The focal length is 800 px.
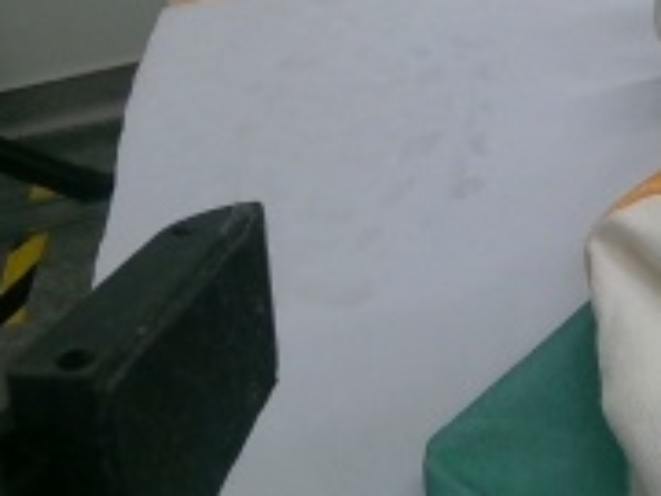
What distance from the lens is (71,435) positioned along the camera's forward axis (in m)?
0.072

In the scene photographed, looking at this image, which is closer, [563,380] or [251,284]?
[251,284]

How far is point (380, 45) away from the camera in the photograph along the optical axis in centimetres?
33.7

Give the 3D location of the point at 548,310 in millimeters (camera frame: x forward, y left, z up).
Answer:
(215, -60, -17)

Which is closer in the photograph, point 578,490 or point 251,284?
point 251,284

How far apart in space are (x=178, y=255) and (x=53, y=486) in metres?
0.027

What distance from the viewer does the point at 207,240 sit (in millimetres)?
95

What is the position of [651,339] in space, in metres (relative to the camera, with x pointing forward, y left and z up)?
(0.159, -0.067, -0.020)

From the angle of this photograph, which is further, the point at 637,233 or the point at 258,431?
the point at 258,431

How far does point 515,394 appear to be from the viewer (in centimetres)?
18.8

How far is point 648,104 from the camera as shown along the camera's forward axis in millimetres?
268

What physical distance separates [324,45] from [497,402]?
20.5 centimetres

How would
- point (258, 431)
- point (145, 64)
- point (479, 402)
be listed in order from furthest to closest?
1. point (145, 64)
2. point (258, 431)
3. point (479, 402)

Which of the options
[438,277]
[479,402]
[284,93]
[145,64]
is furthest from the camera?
[145,64]

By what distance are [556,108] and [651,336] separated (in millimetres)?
139

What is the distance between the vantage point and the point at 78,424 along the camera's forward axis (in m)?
0.071

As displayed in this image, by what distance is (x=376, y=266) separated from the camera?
245 millimetres

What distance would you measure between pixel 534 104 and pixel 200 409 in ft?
0.742

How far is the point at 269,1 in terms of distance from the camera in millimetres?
388

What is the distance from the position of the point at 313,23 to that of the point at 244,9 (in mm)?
43

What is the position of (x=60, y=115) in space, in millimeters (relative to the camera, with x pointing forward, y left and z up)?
(1554, 473, 242)

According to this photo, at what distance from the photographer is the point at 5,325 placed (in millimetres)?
1215

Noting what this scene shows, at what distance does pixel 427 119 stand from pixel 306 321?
9.8 cm
